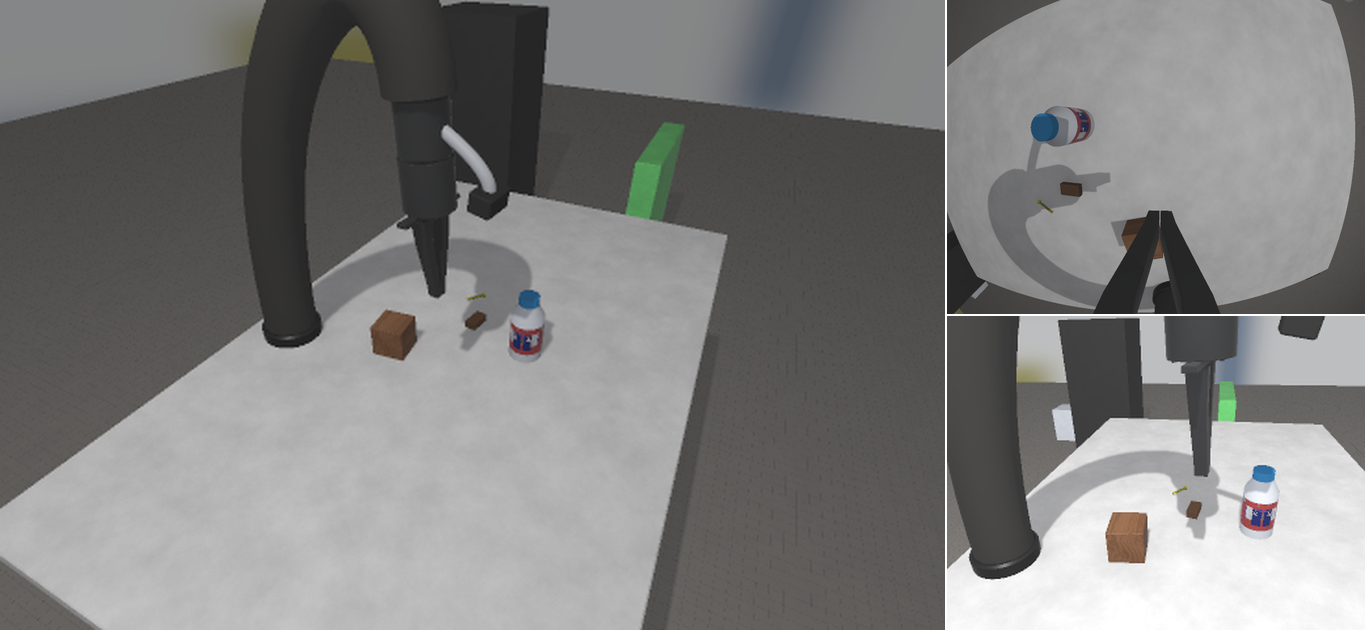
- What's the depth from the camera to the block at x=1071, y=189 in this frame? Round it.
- Its depth is about 0.29 meters.
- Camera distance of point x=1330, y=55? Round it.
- The depth is 0.24 meters.
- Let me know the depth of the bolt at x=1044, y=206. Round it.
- 0.30 meters.
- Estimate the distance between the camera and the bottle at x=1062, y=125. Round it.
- Roughly 0.20 meters.
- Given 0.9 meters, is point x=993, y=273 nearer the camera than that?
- Yes
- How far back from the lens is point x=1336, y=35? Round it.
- I'd say 0.23 meters.
